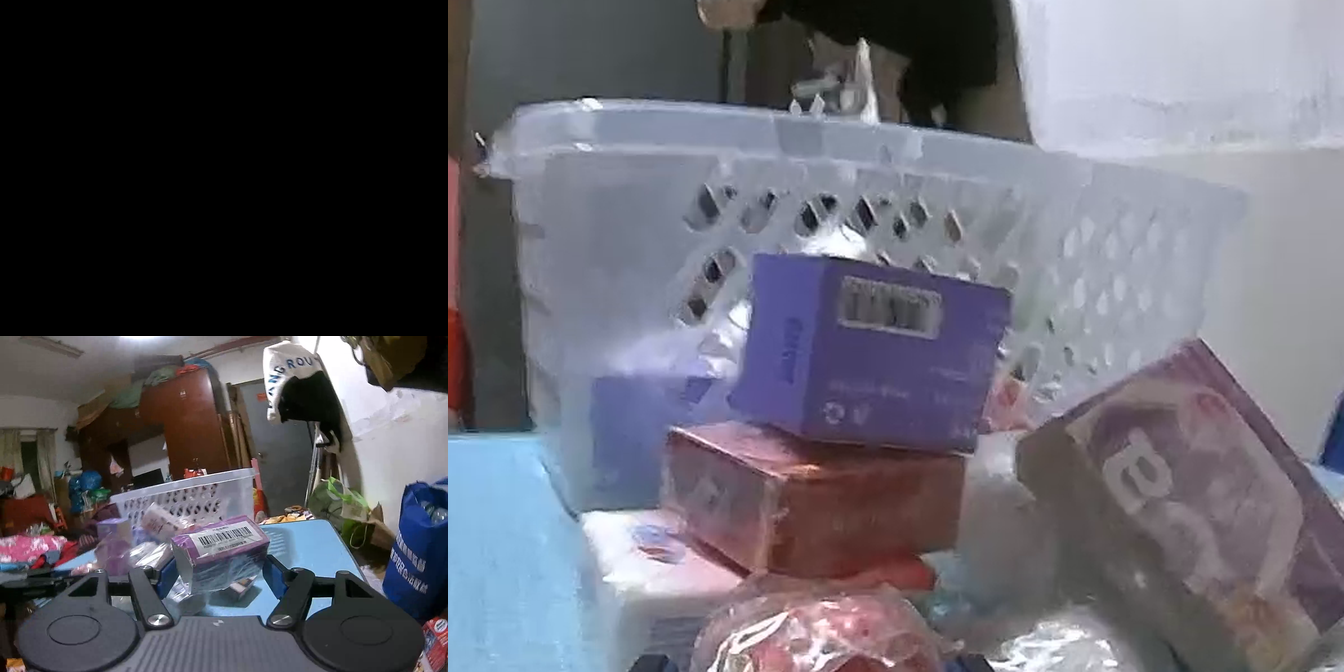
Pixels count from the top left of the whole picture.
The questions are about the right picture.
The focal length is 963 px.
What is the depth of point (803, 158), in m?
0.265
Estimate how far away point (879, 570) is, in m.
0.206
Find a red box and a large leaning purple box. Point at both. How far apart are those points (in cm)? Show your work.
Red box: at (810, 501), depth ≈ 19.5 cm
Large leaning purple box: at (1197, 513), depth ≈ 17.6 cm
Gap across the image ≈ 7.5 cm
Depth gap = 19.5 - 17.6 = 1.9 cm
Straight-line distance = √(gap across the image² + depth gap²) = √(7.5² + 1.9²) = 7.7 cm
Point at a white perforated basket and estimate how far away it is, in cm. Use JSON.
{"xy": [1068, 243], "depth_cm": 31.1}
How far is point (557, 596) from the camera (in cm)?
25.2
